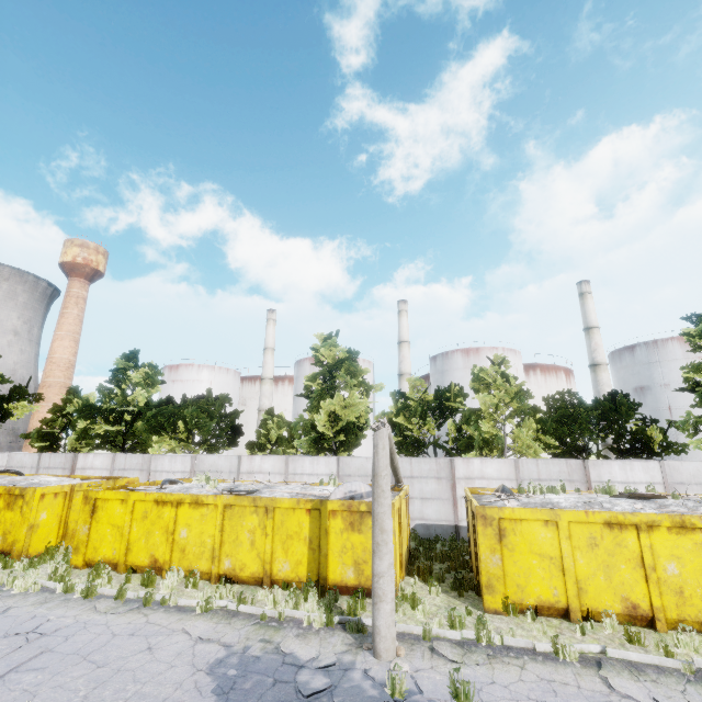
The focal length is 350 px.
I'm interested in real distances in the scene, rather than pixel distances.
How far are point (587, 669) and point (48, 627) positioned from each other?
39.5ft

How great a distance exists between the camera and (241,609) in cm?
934

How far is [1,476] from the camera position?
17.3 meters

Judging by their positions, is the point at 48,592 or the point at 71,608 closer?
the point at 71,608

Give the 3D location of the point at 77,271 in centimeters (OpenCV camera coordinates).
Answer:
(-5253, -1526, 6738)

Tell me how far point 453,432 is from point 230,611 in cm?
1586

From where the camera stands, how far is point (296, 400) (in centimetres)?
5341

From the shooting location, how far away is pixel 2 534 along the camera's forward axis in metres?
13.6

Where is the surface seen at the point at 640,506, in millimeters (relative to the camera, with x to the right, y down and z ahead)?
(8260, 4436, 10031)

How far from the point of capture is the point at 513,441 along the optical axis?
18484 millimetres

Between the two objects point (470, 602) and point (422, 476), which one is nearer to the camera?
point (470, 602)

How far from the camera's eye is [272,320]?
184 feet

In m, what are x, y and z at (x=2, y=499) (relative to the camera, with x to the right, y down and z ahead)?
(-13.95, 5.95, 14.06)

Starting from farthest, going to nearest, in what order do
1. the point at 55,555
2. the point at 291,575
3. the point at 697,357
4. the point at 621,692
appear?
the point at 697,357
the point at 55,555
the point at 291,575
the point at 621,692

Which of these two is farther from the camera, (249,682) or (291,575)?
(291,575)

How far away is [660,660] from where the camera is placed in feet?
23.4

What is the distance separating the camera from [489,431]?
19812 millimetres

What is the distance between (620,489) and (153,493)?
19034mm

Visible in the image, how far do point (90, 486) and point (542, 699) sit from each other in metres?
17.9

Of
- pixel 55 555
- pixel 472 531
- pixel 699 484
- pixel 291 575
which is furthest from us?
pixel 699 484

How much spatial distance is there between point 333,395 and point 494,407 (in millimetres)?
8832

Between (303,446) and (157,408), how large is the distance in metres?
10.8

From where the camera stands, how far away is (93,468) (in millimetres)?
22000
